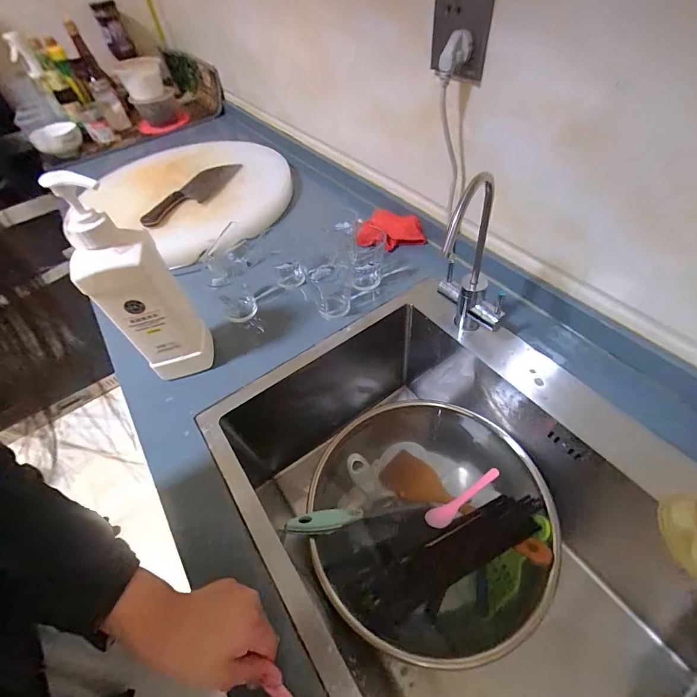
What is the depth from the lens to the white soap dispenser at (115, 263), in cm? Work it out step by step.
Edges: (38, 180), (210, 367)
Actual span across the line of sight ≈ 31.6 cm
Span in the image = √((210 − 38)² + (367 − 180)²) = 254 px
Focal length ≈ 360 px
Distance from the camera = focal length × actual span ÷ span in the image = 360 × 31.6 ÷ 254 = 44.8 cm
